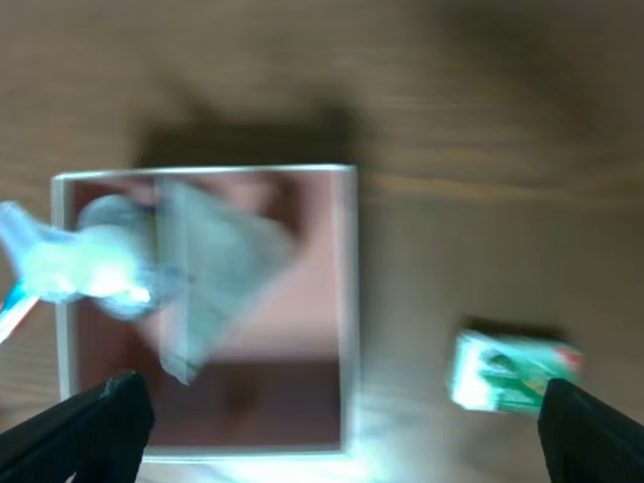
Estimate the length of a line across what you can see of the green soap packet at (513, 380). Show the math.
True size ≈ 5.8 cm
Opposite edges: (509, 412), (519, 337)
Size in pixels = √((519 - 509)² + (412 - 337)²) = 76 px
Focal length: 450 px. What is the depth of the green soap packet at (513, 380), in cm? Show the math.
Distance = focal length · true size / size in pixels = 450 · 5.8 / 76 = 34.3 cm
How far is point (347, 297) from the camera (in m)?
0.378
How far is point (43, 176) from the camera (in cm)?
38.6
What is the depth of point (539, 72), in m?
0.365
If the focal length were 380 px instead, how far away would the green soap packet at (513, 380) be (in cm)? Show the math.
Distance = focal length · true size / size in pixels = 380 · 5.8 / 76 = 29.0 cm
